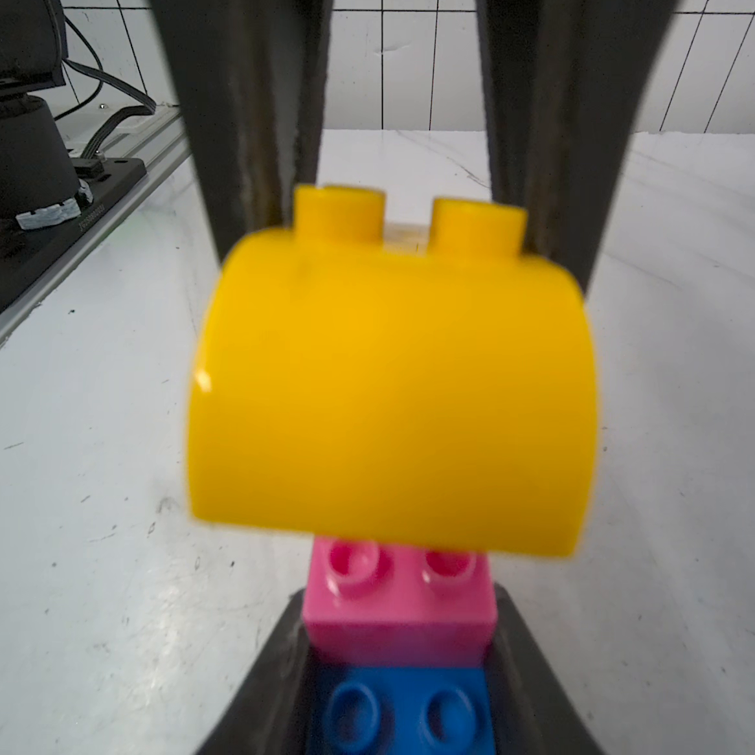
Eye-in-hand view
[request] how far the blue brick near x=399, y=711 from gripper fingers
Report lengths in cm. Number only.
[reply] 2.3
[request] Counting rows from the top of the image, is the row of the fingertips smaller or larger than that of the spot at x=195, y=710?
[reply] smaller
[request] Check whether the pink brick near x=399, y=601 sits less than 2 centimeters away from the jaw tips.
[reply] no
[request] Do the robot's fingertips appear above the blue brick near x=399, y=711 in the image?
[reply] yes
